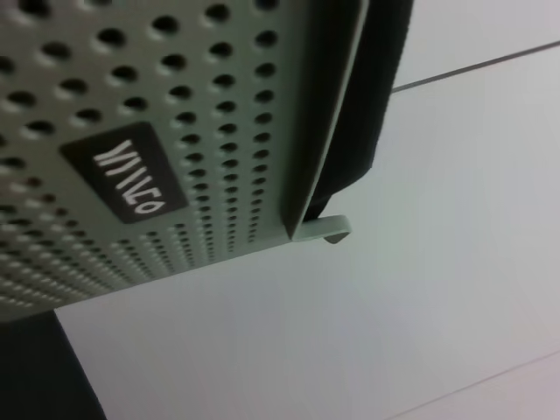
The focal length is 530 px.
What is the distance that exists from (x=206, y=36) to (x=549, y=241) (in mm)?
614

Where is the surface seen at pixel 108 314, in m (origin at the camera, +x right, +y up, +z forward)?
(-0.142, -0.087, 0.458)

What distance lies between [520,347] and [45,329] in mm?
545

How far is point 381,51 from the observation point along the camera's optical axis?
0.424ft

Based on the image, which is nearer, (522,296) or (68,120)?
(68,120)

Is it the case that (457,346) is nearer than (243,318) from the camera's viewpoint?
No

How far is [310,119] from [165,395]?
417mm

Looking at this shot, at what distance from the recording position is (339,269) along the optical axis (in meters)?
0.54

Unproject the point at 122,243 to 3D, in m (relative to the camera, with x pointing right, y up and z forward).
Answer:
(-0.055, -0.011, 0.196)

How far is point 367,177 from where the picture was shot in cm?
52.3

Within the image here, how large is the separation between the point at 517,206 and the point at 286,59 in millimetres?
537

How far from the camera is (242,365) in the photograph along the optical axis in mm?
527

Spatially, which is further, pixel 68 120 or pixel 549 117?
pixel 549 117

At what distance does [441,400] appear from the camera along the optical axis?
64.0 centimetres

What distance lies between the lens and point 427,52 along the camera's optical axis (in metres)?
0.50

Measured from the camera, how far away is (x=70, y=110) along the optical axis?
11.4 cm

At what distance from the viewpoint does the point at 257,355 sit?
531 millimetres
